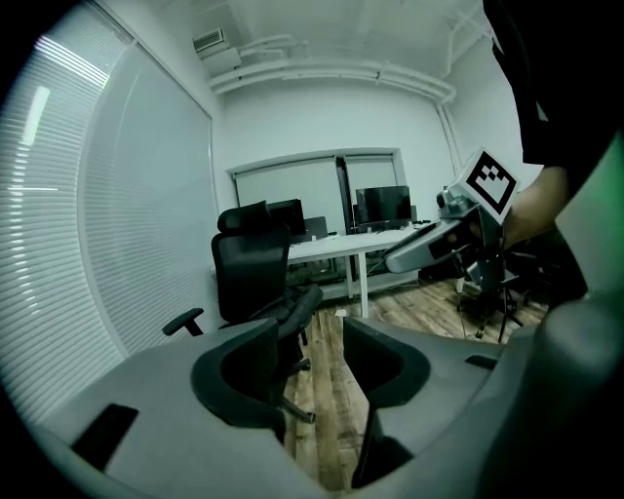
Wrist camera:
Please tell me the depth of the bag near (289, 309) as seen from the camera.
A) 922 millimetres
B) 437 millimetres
B) 437 millimetres

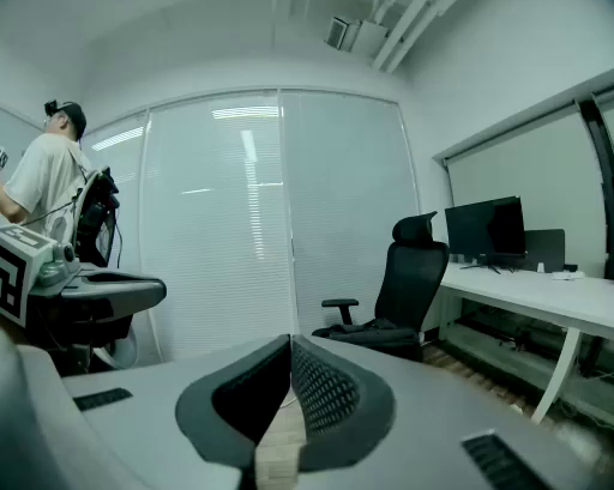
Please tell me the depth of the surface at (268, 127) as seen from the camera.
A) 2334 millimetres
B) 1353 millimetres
B) 1353 millimetres

